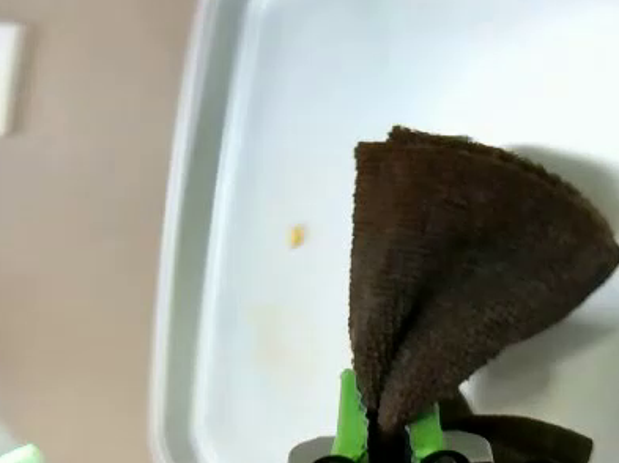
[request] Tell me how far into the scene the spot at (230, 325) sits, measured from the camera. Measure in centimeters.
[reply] I'd estimate 34.7 centimeters.
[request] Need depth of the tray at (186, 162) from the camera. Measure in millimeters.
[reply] It's 332 millimeters away.
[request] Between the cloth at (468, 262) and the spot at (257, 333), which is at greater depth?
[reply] Looks like the spot at (257, 333).
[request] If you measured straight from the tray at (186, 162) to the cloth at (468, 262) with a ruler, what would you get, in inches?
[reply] Approximately 9.5 inches.
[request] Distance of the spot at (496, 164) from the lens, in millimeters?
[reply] Roughly 120 millimeters.
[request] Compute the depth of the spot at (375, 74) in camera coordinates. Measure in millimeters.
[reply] The camera is 286 millimeters from the spot at (375, 74).
